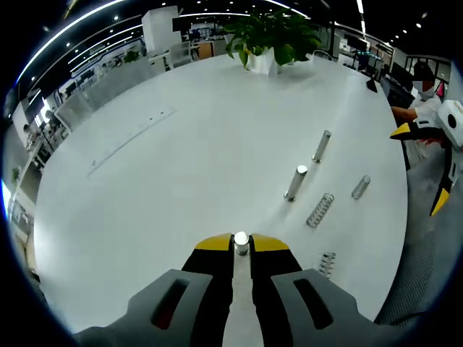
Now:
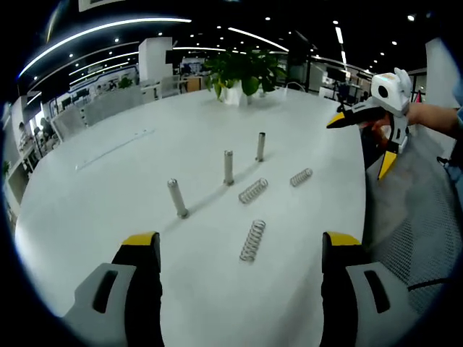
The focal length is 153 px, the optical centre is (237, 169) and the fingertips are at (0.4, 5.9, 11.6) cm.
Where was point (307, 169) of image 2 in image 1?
[365, 176]
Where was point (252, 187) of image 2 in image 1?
[319, 208]
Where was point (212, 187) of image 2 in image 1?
[267, 202]
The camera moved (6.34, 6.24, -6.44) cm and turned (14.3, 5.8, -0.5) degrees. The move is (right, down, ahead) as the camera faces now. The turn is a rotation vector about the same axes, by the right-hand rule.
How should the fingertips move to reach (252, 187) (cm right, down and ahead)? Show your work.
In image 1: (319, 208)
Lens distortion: noticeable, but triangulation still works here
With the camera's turn undone = (319, 208) rotated by (-14.3, -5.8, 0.5) degrees = (306, 250)
Shift in y = 250 - 187 = 63 px
Pixels from centre = 250 - 169 = 81 px
Depth = (focal length * move down - pixels from centre * move ahead) / shift = (153 * 6.24 - 81 * (-6.44)) / 63 = (954.72 - (-521.64)) / 63 = 1476.36 / 63 = 23.4 cm
Right of the camera = (x - centre x) * depth / focal length = (252 - 237) * 23.4 / 153 = 2.3 cm
Down from the camera = (y - centre y) * depth / focal length = (187 - 169) * 23.4 / 153 = 2.8 cm
Offset = (right, down, depth) - fingertips = (2.3, 2.8, 23.4) - (0.4, 5.9, 11.6) = (1.9, -3.1, 11.8) cm
Would closing now pinch that exact spot? no
